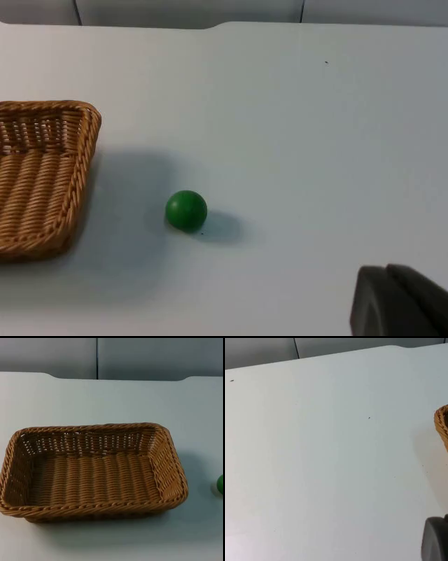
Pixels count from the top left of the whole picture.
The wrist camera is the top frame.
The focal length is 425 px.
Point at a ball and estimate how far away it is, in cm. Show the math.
Position in the image: (186, 210)
Endpoints: (167, 201), (205, 220)
Size in pixels = √((205 - 167)² + (220 - 201)²) = 42 px
Physical size ≈ 4.3 cm
Depth = focal length · physical size / size in pixels = 425 · 4.3 / 42 = 43.5 cm
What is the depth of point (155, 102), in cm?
60.0
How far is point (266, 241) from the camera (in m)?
0.450
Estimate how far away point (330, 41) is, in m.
0.703
